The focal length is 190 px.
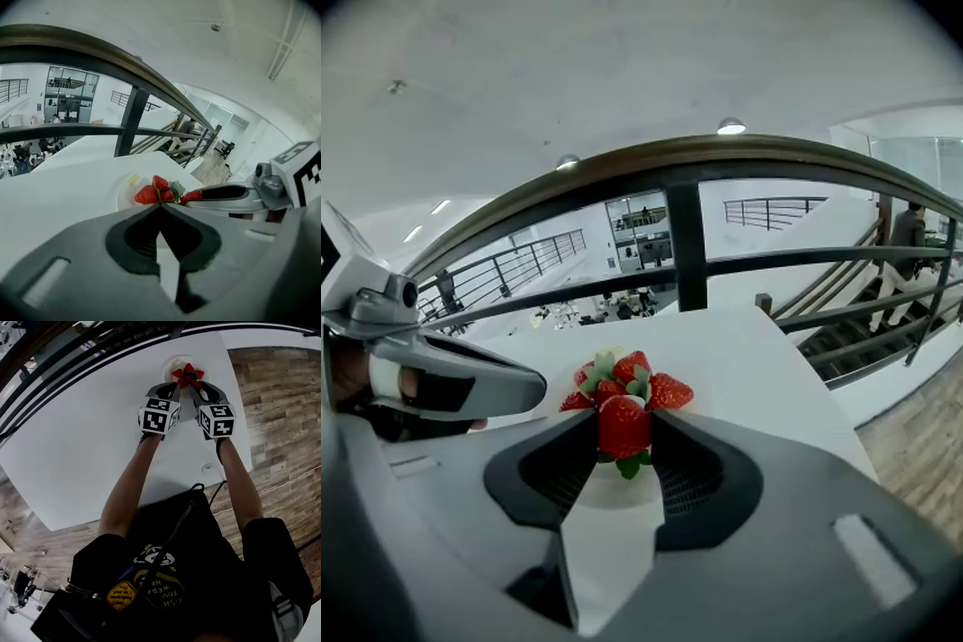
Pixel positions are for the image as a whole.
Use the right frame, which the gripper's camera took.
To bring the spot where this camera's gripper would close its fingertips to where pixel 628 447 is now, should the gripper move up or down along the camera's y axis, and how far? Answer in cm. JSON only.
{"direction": "down", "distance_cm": 2.6}

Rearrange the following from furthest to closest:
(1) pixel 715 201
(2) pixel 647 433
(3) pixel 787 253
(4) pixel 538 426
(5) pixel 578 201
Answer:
(1) pixel 715 201 → (3) pixel 787 253 → (5) pixel 578 201 → (2) pixel 647 433 → (4) pixel 538 426

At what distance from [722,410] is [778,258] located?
0.349 meters

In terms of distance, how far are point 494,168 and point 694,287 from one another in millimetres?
4555

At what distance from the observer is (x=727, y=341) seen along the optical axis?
0.661ft

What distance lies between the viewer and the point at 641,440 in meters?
0.104

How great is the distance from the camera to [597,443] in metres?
0.104

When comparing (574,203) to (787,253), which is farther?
(787,253)

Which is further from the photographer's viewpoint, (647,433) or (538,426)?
(647,433)

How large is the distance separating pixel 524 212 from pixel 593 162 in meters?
0.155

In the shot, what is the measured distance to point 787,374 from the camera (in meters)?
0.149

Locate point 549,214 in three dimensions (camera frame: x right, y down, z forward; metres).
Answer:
(-0.165, -0.195, 0.291)

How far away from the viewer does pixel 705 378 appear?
0.170 meters

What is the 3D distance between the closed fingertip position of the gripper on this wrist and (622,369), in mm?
40

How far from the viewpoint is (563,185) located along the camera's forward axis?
258 mm

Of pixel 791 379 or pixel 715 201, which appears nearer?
pixel 791 379

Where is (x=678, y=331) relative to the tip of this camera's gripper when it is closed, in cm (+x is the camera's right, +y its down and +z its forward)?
(6.0, -3.8, 12.8)

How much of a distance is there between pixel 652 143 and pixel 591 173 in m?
0.109

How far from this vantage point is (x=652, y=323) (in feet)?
0.847

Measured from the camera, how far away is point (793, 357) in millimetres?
161

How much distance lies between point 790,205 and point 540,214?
487.8cm

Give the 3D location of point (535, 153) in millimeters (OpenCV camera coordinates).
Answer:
(-2343, -3756, 2980)

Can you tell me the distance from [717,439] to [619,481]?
0.269ft

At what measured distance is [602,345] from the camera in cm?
24.4

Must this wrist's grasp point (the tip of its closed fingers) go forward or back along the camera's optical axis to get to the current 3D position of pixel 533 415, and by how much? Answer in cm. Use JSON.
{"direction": "forward", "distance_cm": 5.6}

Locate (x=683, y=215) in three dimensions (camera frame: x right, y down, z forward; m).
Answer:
(0.075, -0.185, 0.302)

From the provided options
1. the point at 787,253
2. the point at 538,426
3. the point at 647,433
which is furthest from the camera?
the point at 787,253
